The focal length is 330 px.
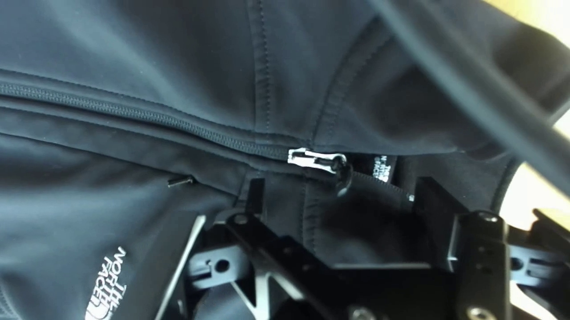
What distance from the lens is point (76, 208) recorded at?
203 millimetres

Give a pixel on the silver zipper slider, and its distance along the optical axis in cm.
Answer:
(311,161), 17.4 cm

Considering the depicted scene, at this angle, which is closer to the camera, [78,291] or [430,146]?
[430,146]

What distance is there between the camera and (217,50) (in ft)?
0.523

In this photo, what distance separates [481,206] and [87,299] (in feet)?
0.845

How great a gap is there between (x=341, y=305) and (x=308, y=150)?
104mm

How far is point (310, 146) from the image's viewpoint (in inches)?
6.73

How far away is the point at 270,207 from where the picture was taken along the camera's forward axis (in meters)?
0.181

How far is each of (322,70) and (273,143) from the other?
0.046 m

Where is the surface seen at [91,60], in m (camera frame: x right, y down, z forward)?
(-0.105, -0.053, 0.174)

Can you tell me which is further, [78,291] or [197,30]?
[78,291]

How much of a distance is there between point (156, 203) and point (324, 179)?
0.328ft

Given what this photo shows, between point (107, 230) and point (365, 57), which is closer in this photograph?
point (365, 57)

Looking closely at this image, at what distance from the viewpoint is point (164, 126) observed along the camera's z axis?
185 mm

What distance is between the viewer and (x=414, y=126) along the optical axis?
0.153m

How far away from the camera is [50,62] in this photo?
0.581 feet

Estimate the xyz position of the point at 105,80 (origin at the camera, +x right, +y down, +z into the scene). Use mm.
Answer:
(-100, -44, 179)

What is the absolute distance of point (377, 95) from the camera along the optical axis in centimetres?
15.3
